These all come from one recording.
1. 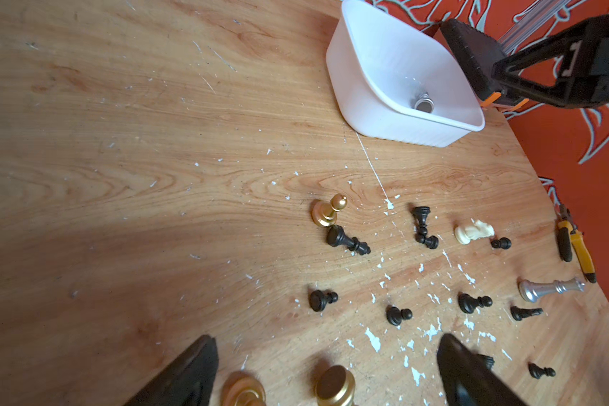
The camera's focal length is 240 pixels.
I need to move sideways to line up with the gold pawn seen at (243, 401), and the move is 0.05 meters to the left.
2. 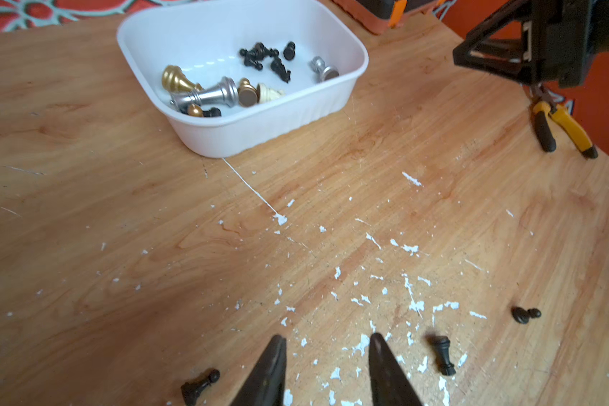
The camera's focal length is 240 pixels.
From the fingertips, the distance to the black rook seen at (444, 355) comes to 0.17 meters.
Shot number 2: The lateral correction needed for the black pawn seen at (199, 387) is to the left.
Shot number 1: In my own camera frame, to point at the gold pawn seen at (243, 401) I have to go down.
